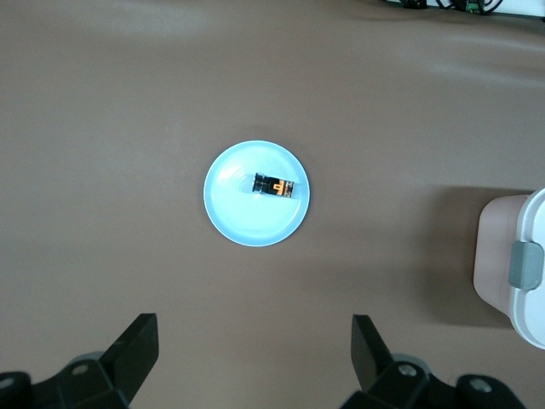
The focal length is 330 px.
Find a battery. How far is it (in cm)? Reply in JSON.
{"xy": [267, 185], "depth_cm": 55.9}
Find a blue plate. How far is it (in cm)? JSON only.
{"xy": [252, 219], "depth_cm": 59.2}
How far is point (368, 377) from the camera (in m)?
0.123
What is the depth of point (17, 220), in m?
0.595
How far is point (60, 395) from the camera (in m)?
0.096
